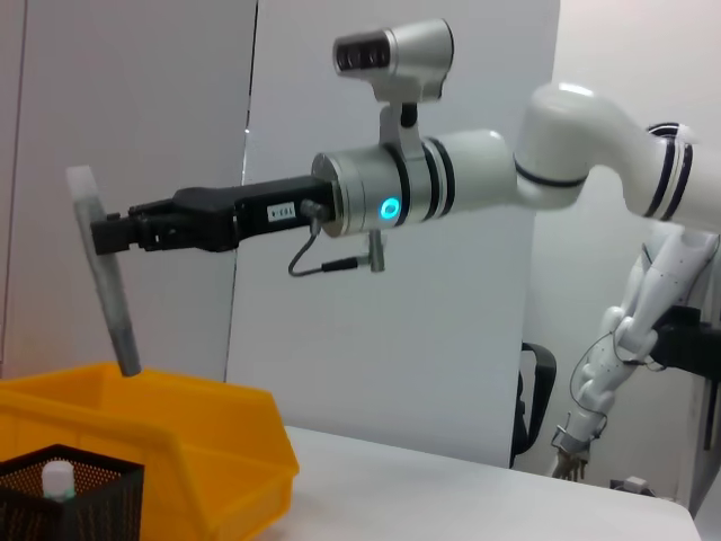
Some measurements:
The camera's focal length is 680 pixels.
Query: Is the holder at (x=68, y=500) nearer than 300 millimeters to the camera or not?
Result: no
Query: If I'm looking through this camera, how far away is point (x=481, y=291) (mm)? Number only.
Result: 871
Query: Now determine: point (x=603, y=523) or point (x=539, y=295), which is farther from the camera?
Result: point (x=539, y=295)
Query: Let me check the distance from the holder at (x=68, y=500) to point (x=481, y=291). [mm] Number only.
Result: 600
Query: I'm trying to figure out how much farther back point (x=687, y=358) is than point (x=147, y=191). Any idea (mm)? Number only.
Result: 1121
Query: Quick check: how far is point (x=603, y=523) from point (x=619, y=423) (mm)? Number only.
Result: 1775
